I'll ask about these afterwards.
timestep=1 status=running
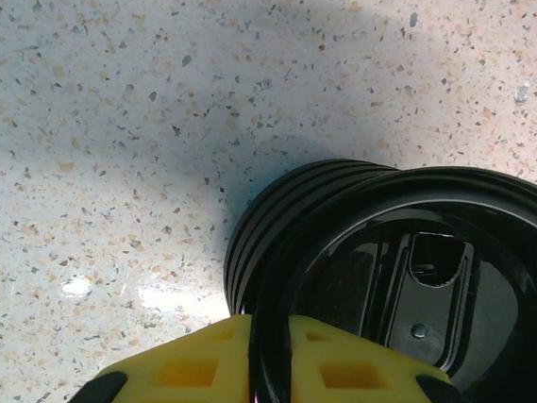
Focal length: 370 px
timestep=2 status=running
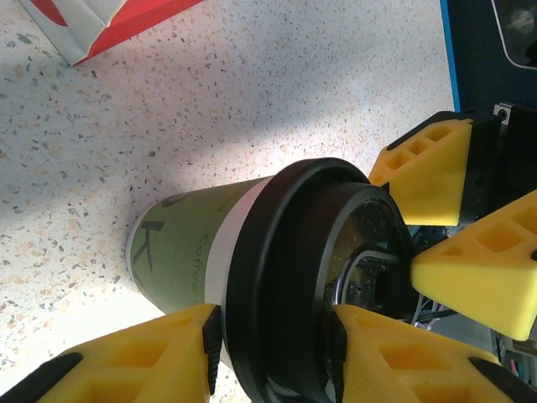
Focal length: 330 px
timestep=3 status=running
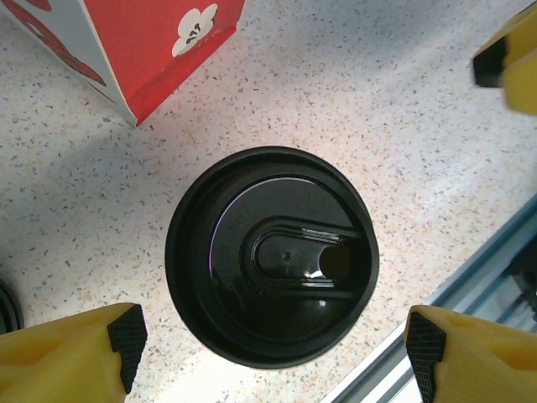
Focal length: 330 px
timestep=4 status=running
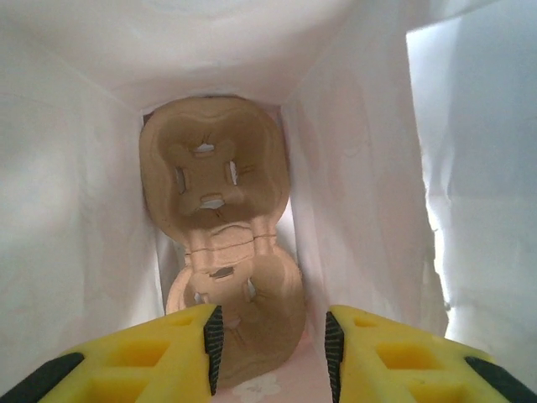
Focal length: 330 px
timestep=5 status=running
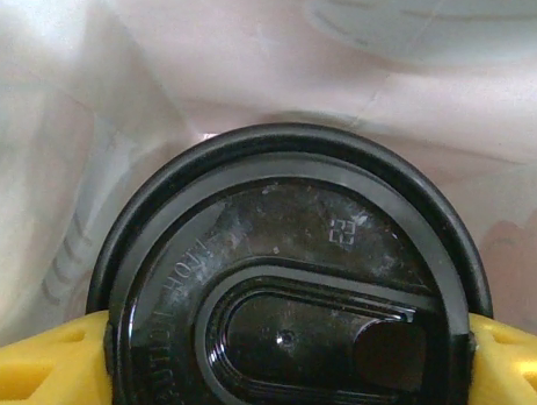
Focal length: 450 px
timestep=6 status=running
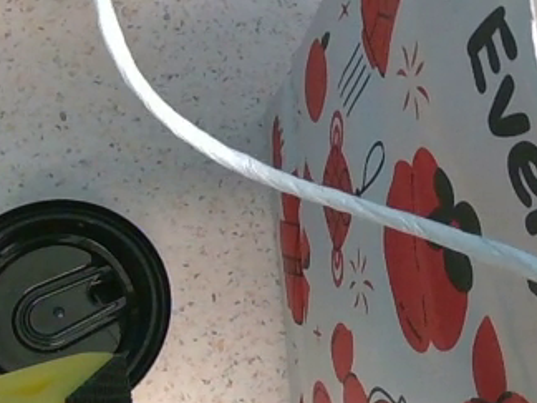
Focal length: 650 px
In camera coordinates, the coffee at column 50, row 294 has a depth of 287 millimeters.
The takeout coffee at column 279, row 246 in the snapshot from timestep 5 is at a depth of 84 millimeters.
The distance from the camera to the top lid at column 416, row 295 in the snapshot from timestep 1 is 105 millimeters.
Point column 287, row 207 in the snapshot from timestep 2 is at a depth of 96 millimeters.
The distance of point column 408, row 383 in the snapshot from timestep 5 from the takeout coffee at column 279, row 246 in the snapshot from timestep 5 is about 33 millimeters.
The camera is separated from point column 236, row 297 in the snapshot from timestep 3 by 114 millimeters.
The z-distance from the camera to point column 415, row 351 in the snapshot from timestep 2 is 68 millimeters.
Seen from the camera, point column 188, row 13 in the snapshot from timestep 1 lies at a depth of 137 millimeters.
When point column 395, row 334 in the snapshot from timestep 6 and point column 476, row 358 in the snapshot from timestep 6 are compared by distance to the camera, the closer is point column 476, row 358 in the snapshot from timestep 6.
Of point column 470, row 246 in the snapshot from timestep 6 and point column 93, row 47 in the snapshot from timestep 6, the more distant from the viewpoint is point column 93, row 47 in the snapshot from timestep 6.
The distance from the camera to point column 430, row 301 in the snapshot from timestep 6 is 159 millimeters.
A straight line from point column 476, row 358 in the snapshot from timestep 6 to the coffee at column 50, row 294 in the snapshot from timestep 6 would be 201 millimeters long.
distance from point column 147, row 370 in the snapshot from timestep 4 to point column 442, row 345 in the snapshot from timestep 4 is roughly 58 millimeters
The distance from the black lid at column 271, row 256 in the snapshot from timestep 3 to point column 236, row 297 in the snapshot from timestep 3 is 19 millimeters.
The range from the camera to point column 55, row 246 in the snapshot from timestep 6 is 289 millimeters.
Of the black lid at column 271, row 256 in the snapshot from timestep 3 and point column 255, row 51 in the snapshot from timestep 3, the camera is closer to the black lid at column 271, row 256 in the snapshot from timestep 3.
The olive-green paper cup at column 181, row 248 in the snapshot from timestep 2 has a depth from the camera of 123 millimeters.
